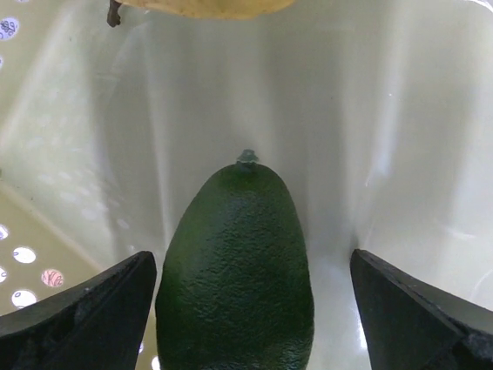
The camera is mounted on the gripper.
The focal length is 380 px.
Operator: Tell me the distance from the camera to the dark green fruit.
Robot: Around 0.107m.
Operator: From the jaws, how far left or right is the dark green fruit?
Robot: Left by 0.005m.
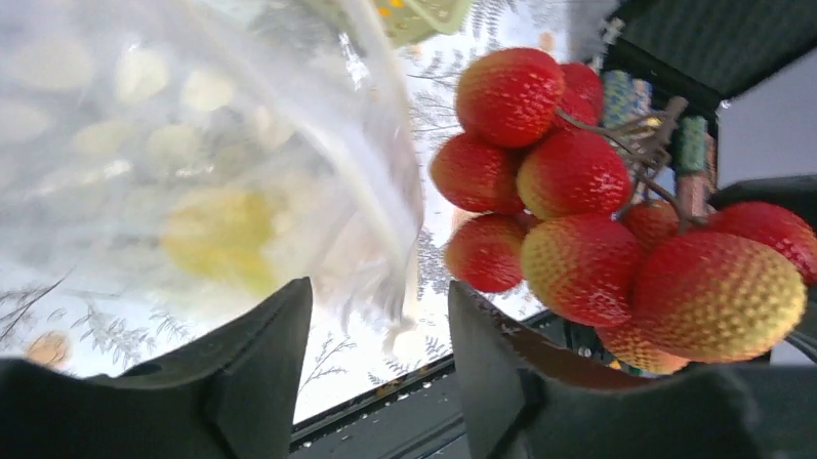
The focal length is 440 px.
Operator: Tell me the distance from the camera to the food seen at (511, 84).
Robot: Around 0.159m.
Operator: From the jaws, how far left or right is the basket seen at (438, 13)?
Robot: Right by 0.039m.
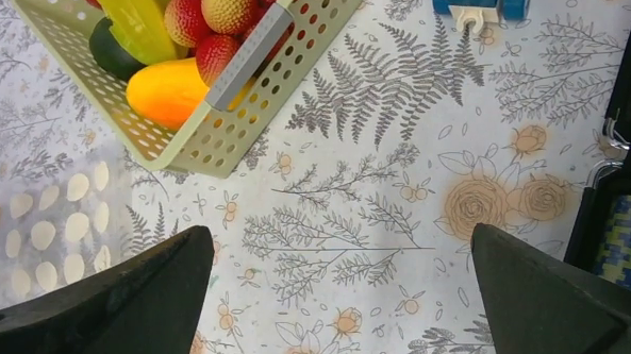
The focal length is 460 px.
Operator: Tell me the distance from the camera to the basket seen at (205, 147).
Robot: Around 0.335m.
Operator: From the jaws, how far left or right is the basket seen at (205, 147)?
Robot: Left by 0.100m.
